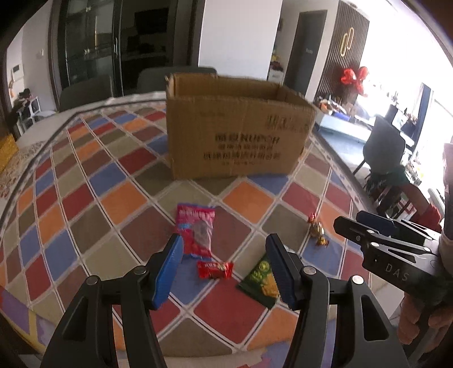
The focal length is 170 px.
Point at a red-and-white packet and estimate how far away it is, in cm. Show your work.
Location: (194, 220)
Edge pixels: (176, 229), (212, 232)
Size in the image = sqrt((212 - 176)^2 + (232 - 229)^2) = 36 px
Physical size ≈ 4.8 cm
Distance from the camera = focal length * physical size / size in the image = 170 * 4.8 / 36 = 22.7 cm
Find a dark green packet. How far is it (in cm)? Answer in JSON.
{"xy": [258, 285], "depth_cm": 18.8}
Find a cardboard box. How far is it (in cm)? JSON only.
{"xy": [228, 127], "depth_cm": 22.9}
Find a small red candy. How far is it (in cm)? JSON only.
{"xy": [208, 270], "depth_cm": 18.8}
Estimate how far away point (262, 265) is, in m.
0.205
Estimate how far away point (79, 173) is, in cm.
27.8
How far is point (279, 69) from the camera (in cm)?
280.8
